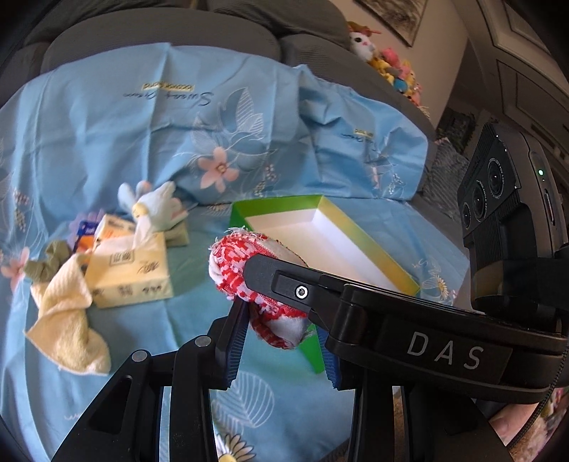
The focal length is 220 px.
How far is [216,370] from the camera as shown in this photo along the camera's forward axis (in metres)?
0.066

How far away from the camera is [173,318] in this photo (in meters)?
0.245

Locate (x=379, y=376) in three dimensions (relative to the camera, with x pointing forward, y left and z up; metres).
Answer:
(0.057, -0.032, -0.044)

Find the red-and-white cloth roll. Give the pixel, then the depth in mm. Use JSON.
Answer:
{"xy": [231, 263], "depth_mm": 112}

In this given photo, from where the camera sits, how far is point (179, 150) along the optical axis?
1.132 ft

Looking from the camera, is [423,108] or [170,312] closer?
[170,312]

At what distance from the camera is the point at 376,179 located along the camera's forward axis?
700 mm

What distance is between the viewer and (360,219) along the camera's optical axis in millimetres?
571

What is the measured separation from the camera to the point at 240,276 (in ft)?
0.360

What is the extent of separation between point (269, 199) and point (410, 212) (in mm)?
668

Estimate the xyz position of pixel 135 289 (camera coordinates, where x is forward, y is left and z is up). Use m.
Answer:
(0.225, 0.183, -0.058)

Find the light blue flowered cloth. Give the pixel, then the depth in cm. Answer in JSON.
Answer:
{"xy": [170, 94], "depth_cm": 29.8}

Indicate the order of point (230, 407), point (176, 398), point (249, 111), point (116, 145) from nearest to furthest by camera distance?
point (176, 398) → point (230, 407) → point (116, 145) → point (249, 111)

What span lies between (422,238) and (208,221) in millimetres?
625

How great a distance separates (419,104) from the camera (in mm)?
1063

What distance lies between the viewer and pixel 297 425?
0.182m

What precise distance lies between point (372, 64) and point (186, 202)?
1053 mm

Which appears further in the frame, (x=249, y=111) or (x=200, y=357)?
(x=249, y=111)

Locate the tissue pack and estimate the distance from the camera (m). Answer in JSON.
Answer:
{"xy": [131, 274], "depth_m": 0.220}

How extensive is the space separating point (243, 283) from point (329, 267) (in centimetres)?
30.4
